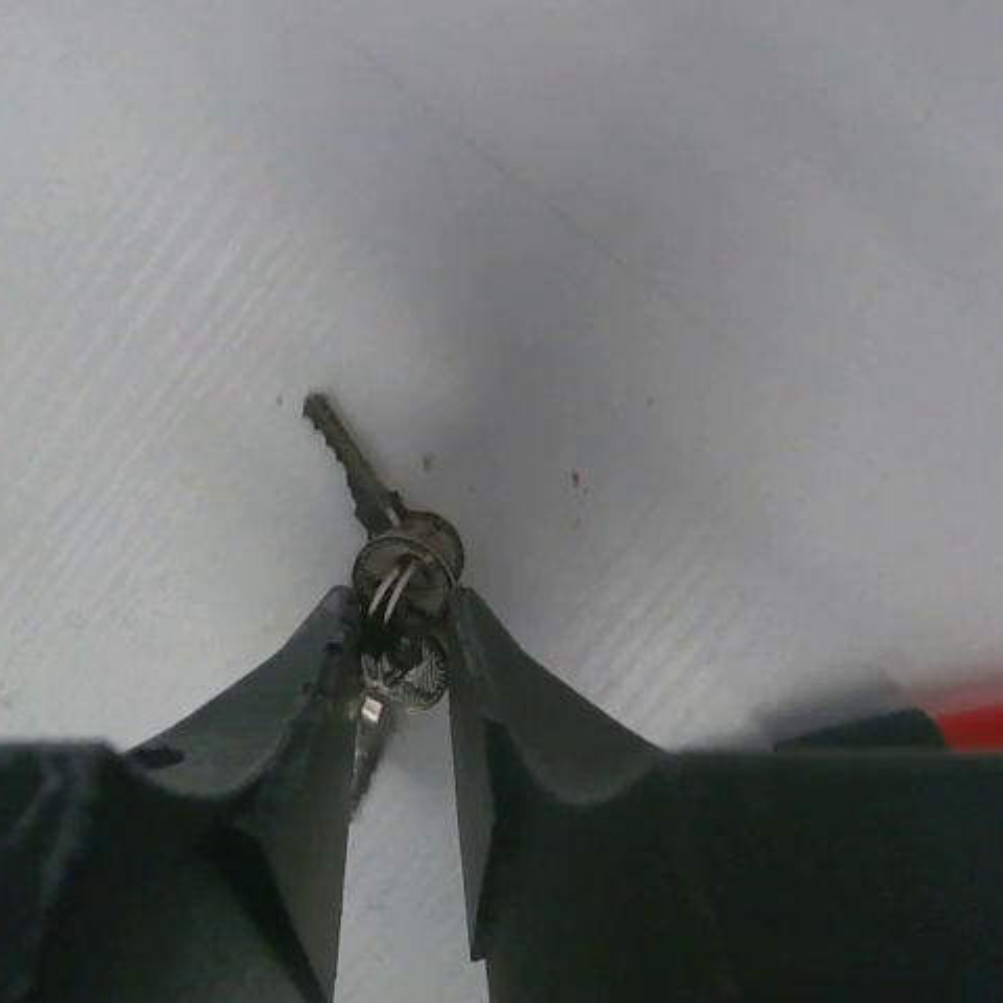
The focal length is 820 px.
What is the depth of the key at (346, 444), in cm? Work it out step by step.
True size ≈ 2.7 cm
Edges: (320, 393), (388, 527)
Size in the image = √((388 − 320)² + (527 − 393)²) = 150 px
Distance = focal length × true size / size in the image = 820 × 2.7 / 150 = 14.8 cm
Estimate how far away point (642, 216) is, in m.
0.138
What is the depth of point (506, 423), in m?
0.145
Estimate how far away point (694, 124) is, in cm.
13.5
